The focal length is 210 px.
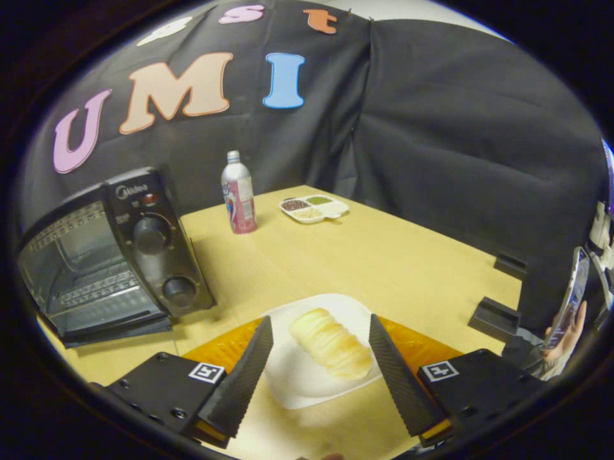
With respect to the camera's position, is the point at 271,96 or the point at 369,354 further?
the point at 271,96

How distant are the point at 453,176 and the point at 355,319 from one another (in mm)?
636

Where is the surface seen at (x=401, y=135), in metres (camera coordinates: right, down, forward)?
(0.346, -0.414, 0.654)

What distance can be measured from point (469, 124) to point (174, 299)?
2.724 feet

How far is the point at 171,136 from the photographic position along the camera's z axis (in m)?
0.477

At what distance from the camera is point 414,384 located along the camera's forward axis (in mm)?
52

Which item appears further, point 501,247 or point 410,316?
point 501,247

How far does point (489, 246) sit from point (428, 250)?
403mm

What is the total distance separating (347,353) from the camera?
0.148m

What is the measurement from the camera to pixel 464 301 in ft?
0.709

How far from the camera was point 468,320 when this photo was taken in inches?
7.22

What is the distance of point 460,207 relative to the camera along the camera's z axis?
561mm

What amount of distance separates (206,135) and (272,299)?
60.2 centimetres

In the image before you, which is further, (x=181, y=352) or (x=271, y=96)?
(x=271, y=96)

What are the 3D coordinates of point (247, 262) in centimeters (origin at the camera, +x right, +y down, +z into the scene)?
(-9.7, 5.9, 32.5)

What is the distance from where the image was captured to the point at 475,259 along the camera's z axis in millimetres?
302

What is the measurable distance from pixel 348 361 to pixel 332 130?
912 millimetres

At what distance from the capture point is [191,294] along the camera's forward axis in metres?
0.187

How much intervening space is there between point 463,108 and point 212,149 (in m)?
0.825

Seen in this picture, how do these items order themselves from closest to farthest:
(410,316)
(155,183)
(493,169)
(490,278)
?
(155,183)
(410,316)
(490,278)
(493,169)

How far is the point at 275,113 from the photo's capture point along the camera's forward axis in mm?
635

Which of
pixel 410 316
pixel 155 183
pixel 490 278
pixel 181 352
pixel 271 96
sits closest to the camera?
pixel 155 183

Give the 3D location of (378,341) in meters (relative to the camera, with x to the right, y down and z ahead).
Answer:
(0.044, 0.080, 0.108)
